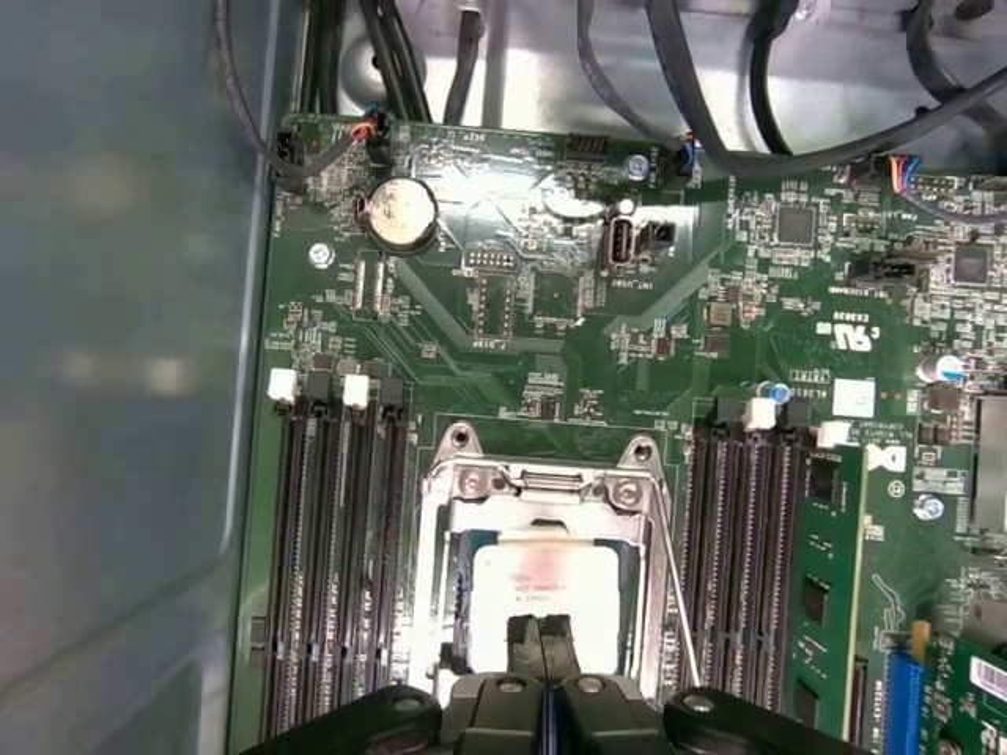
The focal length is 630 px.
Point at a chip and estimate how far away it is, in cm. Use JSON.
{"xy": [970, 268], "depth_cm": 19.6}
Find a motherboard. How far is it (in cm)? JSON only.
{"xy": [546, 349], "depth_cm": 19.2}
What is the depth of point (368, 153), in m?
0.18
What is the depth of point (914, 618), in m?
0.19
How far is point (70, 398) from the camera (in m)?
0.11
